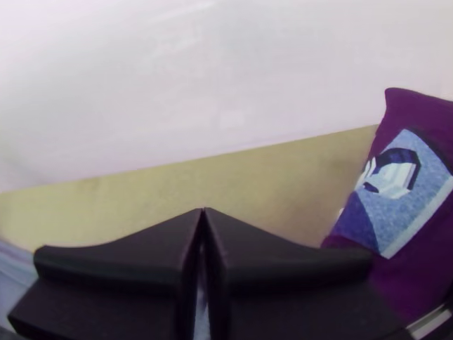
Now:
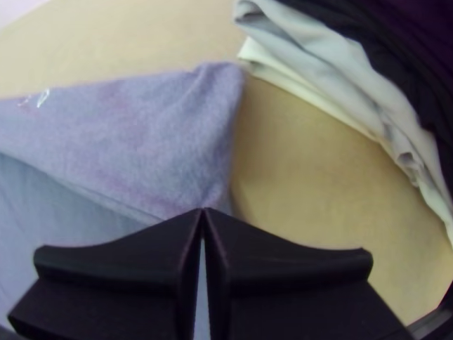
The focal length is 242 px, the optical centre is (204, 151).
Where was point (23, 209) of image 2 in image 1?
out of view
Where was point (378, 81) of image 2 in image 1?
out of view
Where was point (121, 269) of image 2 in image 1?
on the gripper
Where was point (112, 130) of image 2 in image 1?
out of view
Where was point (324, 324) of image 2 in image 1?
on the gripper
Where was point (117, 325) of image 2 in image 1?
on the gripper
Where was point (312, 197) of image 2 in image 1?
out of view
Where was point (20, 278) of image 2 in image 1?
out of view
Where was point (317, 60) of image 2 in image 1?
out of view
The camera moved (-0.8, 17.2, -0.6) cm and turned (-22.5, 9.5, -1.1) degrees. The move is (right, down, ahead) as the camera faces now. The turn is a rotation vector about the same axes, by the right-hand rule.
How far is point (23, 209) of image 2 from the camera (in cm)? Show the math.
In image 1: out of view, so can't triangulate
Estimated depth ≈ 20.1 cm
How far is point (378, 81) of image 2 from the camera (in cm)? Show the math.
In image 1: out of view, so can't triangulate
Estimated depth ≈ 11.9 cm
